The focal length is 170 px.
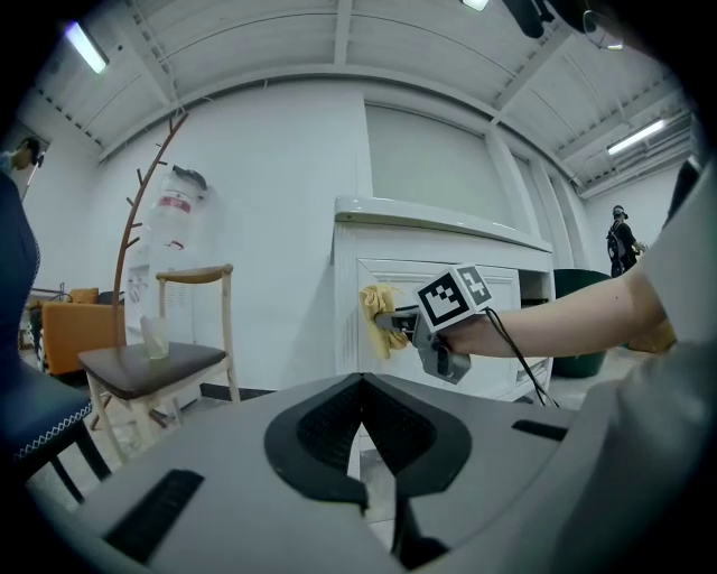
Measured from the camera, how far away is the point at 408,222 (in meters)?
0.396

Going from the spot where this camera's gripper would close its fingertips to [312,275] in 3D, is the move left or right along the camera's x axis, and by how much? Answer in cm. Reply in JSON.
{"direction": "left", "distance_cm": 23.8}

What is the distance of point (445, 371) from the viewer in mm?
223

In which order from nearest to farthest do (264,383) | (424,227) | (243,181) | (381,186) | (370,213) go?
(370,213)
(424,227)
(264,383)
(243,181)
(381,186)

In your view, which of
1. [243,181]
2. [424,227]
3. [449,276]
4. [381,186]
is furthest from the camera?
[381,186]

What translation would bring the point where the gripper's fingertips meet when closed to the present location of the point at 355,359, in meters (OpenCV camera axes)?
(-0.011, 0.108, 0.259)

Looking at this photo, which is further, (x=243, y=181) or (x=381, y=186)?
(x=381, y=186)

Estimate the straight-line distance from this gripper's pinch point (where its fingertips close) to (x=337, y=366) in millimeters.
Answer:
285

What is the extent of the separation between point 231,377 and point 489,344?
2.070ft

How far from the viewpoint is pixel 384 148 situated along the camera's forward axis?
1.177 metres

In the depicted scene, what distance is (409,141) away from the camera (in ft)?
4.031

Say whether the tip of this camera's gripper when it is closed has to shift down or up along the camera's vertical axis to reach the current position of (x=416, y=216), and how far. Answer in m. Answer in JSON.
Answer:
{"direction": "up", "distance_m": 0.228}

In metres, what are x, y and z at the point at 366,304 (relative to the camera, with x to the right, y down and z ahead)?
(0.019, 0.031, 0.320)

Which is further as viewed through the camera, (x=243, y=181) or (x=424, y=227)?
(x=243, y=181)

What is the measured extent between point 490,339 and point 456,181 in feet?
5.392

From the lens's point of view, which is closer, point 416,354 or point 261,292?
point 416,354

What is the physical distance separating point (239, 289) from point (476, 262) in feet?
3.433

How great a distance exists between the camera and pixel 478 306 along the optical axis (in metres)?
0.172

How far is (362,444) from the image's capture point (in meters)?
0.350

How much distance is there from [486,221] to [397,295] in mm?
385

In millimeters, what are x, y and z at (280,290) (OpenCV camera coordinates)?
(-390, 13, 825)

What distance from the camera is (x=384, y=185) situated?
3.690 feet

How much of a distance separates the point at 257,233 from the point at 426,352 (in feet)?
3.188

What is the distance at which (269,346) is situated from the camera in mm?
793

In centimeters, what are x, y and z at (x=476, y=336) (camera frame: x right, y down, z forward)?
(16.2, 6.6, 19.7)

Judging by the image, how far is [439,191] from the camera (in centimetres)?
119.4

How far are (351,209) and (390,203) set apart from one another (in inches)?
3.84
